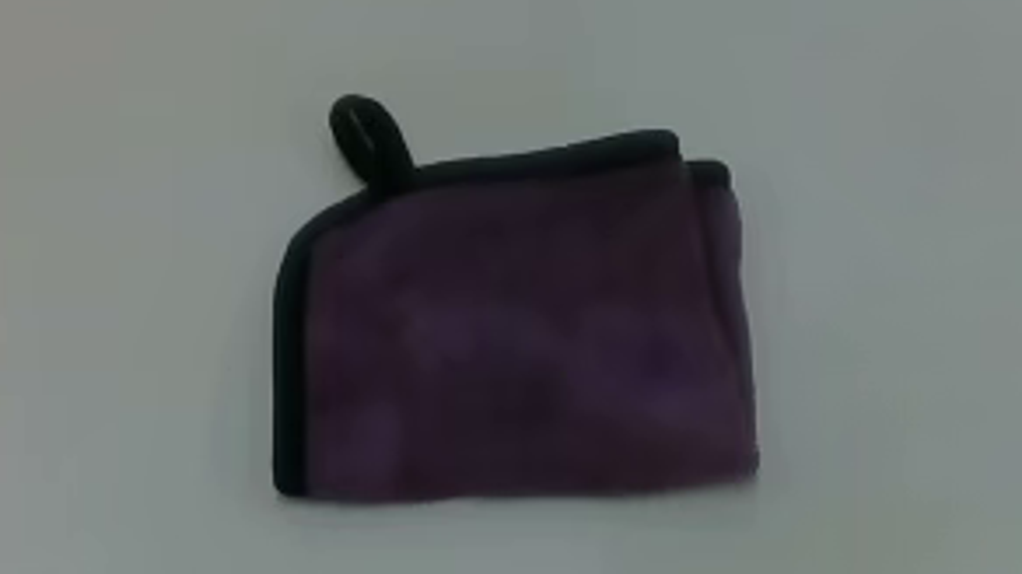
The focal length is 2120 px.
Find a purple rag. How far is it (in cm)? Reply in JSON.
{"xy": [509, 327], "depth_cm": 57.5}
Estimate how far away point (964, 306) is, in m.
0.594
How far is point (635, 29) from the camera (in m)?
0.653
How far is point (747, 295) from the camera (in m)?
0.596
